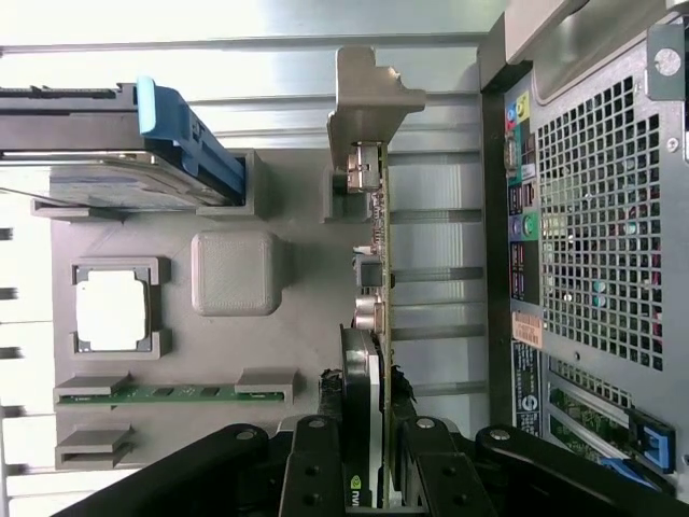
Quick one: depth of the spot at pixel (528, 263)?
250 mm
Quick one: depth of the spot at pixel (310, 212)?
282 mm
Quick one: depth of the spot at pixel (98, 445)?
257 mm
